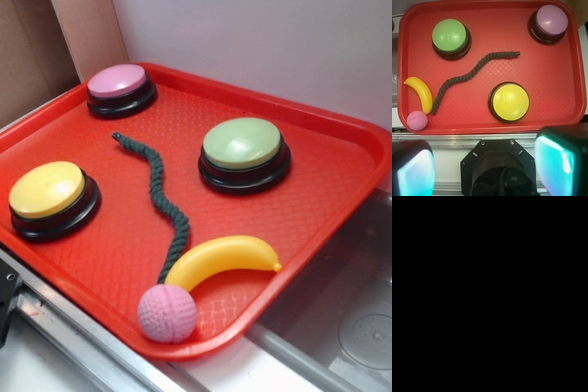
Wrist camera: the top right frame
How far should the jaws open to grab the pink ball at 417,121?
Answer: 41 mm.
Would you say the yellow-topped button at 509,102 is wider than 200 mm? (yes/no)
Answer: No.
